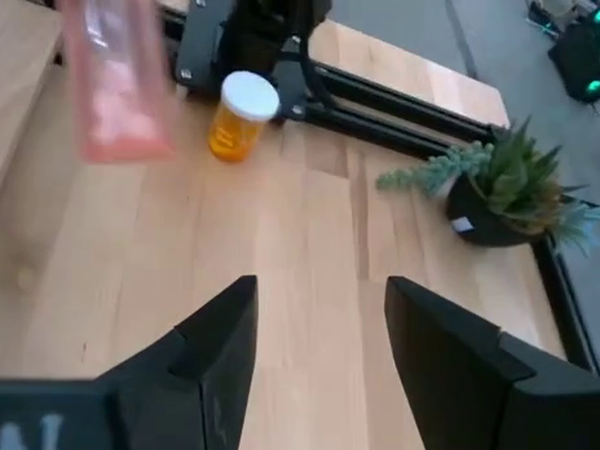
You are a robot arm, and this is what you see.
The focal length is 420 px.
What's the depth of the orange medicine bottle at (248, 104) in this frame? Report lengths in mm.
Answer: 319 mm from the camera.
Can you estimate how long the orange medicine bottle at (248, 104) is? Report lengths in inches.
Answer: I'd say 2.9 in.
